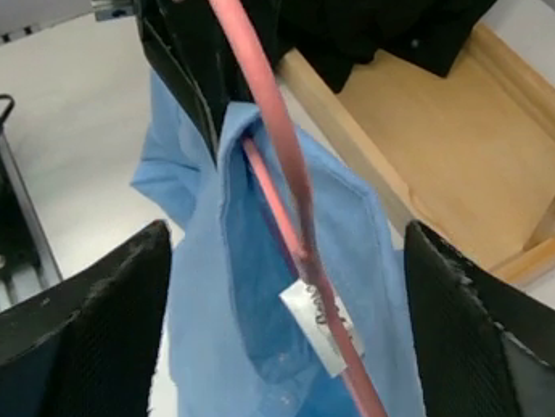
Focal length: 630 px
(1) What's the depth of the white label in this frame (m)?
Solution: 0.203 meters
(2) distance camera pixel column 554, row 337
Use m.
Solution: 0.084 meters
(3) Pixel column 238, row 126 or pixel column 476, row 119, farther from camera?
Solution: pixel column 476, row 119
